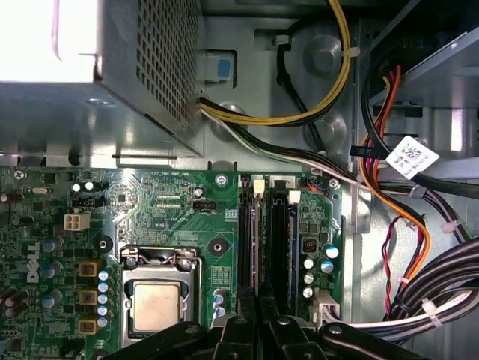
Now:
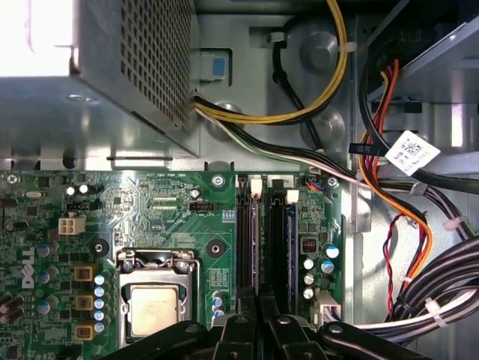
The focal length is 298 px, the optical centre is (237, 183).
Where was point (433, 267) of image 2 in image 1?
[430, 268]
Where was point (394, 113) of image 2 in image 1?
[395, 117]
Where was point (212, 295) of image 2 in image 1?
[214, 292]
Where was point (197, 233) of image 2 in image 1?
[199, 231]
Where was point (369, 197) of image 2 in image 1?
[369, 199]
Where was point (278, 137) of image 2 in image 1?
[281, 138]
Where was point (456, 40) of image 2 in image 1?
[458, 49]
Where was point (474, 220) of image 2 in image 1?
[472, 224]
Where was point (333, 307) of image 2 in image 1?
[332, 306]
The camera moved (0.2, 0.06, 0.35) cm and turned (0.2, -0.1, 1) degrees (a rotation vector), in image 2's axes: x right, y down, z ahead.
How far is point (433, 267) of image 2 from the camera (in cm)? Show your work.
Match in image 1: (430, 268)
Lens distortion: small
With the camera's turn undone = (430, 268) rotated by (-0.2, 0.1, -1) degrees = (432, 266)
Shift in x = 432 - 433 = -1 px, too small to triangulate
Depth ≈ 13.1 cm
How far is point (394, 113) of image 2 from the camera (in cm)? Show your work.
Match in image 1: (395, 117)
Lens distortion: small
With the camera's turn undone = (395, 117) rotated by (-0.2, 0.1, -1) degrees = (394, 115)
Shift in y = 115 - 113 = 2 px, too small to triangulate
Depth ≈ 19.2 cm
